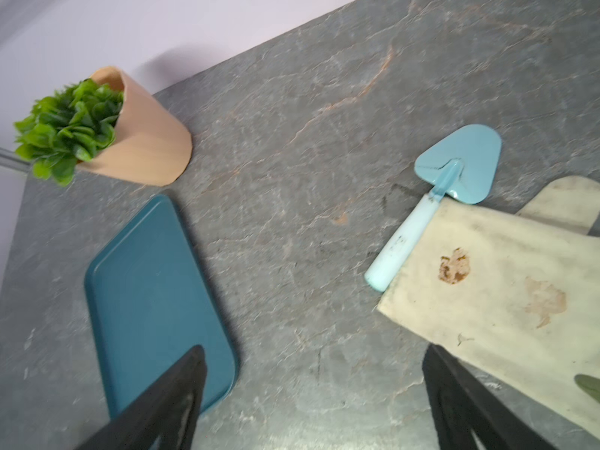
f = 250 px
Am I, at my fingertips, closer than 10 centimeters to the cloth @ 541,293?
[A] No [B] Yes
[A] No
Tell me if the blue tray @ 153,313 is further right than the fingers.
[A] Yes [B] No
[B] No
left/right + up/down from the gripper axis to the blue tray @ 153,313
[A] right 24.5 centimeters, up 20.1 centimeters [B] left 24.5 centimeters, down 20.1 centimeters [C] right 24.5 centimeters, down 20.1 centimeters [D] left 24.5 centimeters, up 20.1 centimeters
[B] left 24.5 centimeters, down 20.1 centimeters
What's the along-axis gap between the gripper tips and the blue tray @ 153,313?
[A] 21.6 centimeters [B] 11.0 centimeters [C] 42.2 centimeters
[A] 21.6 centimeters
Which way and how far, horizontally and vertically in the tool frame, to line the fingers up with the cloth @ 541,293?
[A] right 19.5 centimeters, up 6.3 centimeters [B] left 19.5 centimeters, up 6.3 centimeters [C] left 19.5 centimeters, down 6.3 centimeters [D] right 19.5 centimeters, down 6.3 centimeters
[D] right 19.5 centimeters, down 6.3 centimeters
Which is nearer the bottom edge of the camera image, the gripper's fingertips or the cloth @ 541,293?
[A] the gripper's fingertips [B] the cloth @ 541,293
[A] the gripper's fingertips
